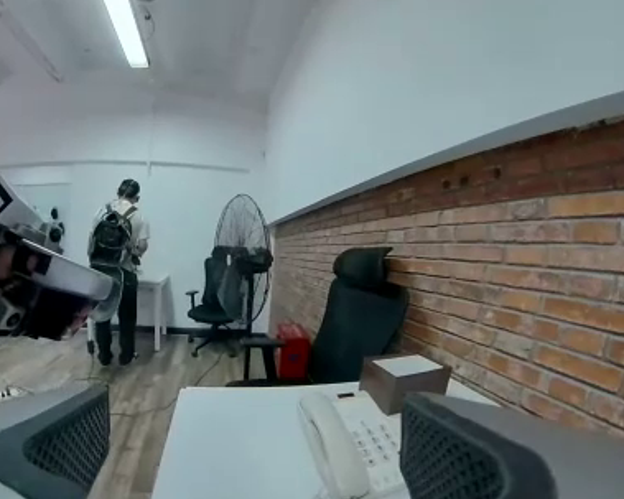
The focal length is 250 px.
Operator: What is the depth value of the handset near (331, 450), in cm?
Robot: 30.5 cm.
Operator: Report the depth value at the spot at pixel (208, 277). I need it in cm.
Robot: 271.2 cm.
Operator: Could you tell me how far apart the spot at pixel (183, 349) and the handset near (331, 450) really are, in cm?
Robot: 253.6 cm.
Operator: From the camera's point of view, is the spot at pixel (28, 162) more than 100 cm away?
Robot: Yes.
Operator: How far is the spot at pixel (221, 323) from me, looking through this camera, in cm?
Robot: 228.9 cm.
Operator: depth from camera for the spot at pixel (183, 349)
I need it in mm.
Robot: 2286 mm.
